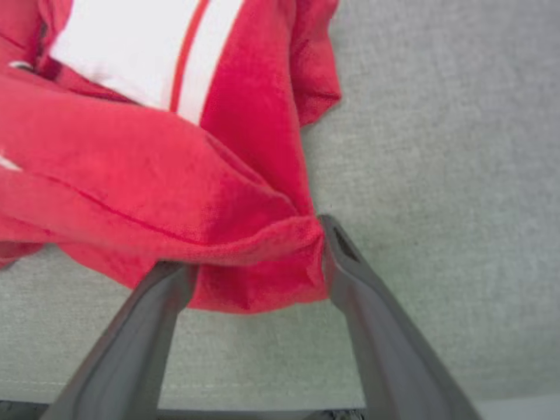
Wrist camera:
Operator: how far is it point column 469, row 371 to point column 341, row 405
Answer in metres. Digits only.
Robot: 0.055
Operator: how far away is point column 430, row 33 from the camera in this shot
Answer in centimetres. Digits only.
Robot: 12.3
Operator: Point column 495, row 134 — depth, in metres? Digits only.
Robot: 0.116
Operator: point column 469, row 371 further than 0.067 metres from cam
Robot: Yes
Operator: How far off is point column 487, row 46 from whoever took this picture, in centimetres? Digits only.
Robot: 11.9
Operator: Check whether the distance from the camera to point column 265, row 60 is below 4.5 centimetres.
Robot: No
